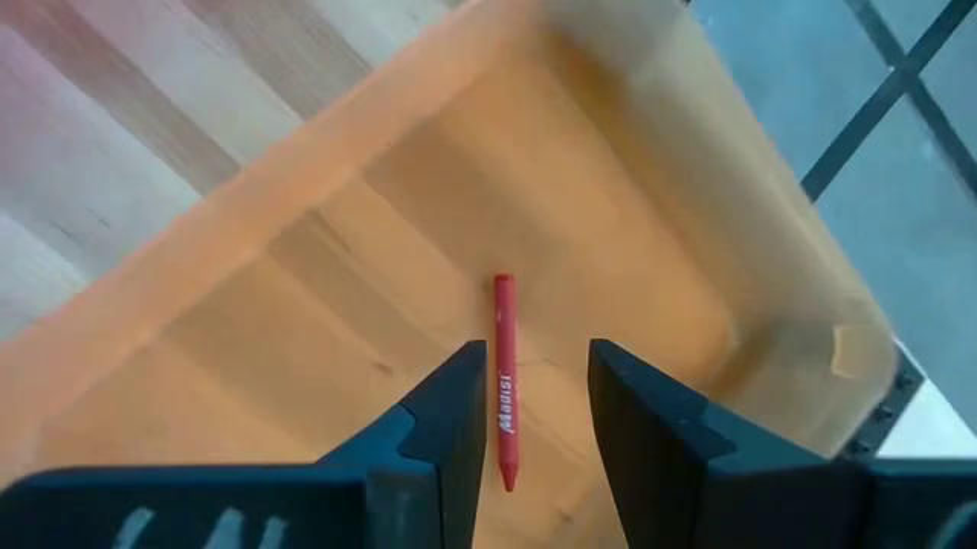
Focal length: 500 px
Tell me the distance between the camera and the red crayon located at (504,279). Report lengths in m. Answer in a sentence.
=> In camera coordinates, the red crayon has a depth of 0.199 m.
